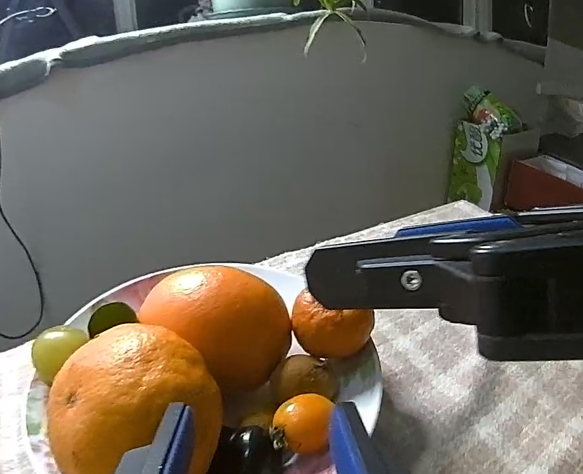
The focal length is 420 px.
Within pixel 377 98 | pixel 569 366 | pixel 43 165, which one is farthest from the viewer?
pixel 377 98

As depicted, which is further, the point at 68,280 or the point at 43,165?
the point at 68,280

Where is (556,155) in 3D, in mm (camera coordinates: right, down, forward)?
(622, -217, 836)

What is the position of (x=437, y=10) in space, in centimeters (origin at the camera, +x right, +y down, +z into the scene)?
(66.0, -104.4, 161.6)

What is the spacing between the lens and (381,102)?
689mm

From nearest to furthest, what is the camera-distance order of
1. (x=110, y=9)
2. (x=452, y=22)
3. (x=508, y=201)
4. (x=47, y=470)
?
(x=47, y=470) → (x=508, y=201) → (x=110, y=9) → (x=452, y=22)

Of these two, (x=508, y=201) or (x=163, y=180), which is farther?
(x=508, y=201)

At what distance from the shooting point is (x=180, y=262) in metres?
0.610

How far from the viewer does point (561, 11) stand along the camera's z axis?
0.767 meters

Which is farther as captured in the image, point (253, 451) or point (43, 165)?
point (43, 165)

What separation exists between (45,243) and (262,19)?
420 millimetres

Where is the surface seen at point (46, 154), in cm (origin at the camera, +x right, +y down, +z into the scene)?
(-29.4, -11.2, 44.3)

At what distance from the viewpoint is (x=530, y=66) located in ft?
2.854

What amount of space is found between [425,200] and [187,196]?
0.511 metres

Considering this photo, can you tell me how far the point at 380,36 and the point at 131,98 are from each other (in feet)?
1.345

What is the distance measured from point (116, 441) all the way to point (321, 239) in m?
0.649

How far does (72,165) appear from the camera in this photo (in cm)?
46.8

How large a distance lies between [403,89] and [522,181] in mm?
304

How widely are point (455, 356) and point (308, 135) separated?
47.5cm

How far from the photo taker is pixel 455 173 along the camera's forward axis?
2.777ft

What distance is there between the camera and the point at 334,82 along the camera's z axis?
2.050 ft

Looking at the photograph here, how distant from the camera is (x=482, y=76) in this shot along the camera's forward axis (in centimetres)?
79.1

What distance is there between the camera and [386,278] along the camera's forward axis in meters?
0.105
